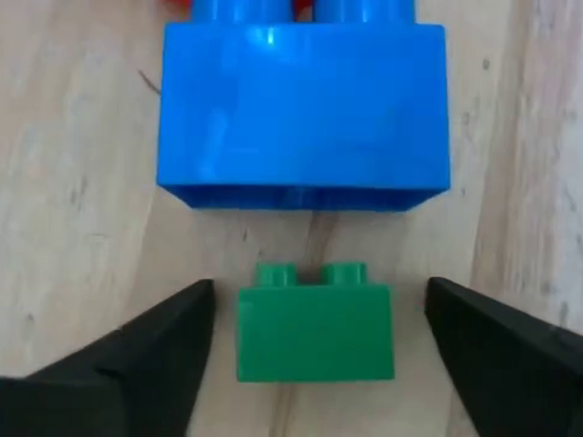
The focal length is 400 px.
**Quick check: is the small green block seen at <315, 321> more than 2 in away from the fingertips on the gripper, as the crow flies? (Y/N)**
N

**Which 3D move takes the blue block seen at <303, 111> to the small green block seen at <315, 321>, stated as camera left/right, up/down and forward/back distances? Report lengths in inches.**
right: 0.1 in, down: 1.8 in, back: 0.2 in

